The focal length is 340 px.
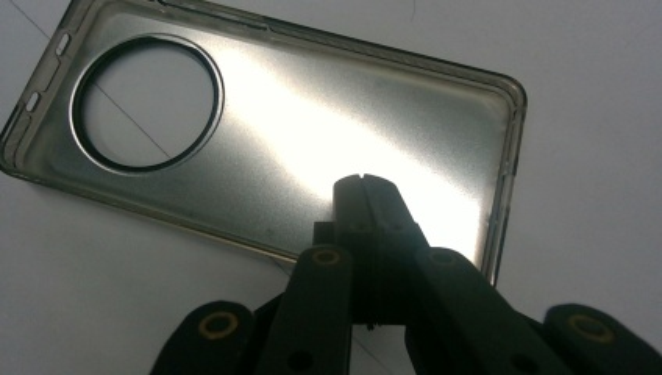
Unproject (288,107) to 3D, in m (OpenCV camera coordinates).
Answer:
(-0.015, -0.029, 0.124)

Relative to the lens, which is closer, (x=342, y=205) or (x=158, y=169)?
(x=342, y=205)

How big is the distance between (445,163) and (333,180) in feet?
0.13

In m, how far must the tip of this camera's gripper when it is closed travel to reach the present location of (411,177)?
0.02

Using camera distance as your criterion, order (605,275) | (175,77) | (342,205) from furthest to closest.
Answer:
(175,77) → (605,275) → (342,205)

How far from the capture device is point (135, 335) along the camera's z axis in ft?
0.35

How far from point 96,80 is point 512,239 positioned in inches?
6.36

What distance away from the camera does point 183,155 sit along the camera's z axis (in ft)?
0.40

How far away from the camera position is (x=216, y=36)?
0.13 metres

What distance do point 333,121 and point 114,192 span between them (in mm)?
81

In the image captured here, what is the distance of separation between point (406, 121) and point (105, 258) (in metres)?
0.11

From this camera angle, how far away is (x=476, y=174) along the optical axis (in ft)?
0.38

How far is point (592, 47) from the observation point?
0.12 meters

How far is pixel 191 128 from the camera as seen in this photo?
0.405 ft

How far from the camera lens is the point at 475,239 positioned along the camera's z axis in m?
0.11

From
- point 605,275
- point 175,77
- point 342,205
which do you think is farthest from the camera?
point 175,77

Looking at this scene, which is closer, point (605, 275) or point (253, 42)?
point (605, 275)

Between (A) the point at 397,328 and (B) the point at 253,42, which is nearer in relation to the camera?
(A) the point at 397,328

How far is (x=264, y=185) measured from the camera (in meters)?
0.12

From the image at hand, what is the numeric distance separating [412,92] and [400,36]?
24 millimetres

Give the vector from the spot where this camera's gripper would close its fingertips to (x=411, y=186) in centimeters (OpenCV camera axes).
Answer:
(1.9, -0.7, 0.3)

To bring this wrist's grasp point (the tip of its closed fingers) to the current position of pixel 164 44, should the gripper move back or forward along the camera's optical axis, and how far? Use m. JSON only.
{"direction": "forward", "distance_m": 0.020}

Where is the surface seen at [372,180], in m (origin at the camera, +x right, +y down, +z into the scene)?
(0.014, -0.002, 0.113)

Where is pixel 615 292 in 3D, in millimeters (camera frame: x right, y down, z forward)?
(89, 33, 105)

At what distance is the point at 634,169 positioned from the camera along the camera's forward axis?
11.4 cm

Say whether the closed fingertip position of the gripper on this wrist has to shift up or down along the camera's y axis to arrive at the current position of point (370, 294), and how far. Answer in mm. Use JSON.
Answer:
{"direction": "down", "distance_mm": 17}

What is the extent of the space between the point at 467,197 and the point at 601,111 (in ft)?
0.19
